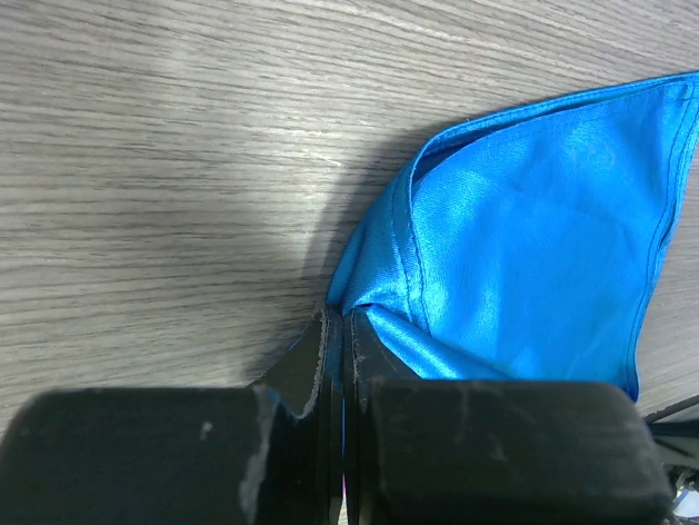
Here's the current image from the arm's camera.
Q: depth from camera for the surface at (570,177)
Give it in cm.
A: 18.9 centimeters
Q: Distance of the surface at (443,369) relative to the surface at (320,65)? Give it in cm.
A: 12.6 centimeters
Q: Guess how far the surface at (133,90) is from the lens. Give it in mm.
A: 103 millimeters
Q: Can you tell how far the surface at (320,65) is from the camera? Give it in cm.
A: 12.1 centimeters
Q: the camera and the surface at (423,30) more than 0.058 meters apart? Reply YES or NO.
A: YES
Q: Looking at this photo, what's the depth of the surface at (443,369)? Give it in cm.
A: 18.2 centimeters
